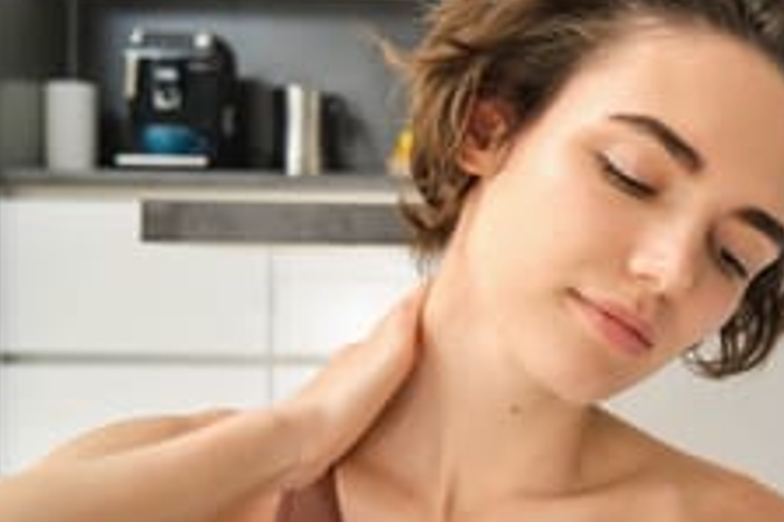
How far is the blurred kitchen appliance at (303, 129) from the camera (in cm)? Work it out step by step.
Edges: (303, 84), (303, 176)
Physical size ≈ 27.8 cm
Size in pixels = 176 − 84 = 92 px
Focal length ≈ 1480 px
Distance = focal length × physical size / size in pixels = 1480 × 27.8 / 92 = 447.2 cm
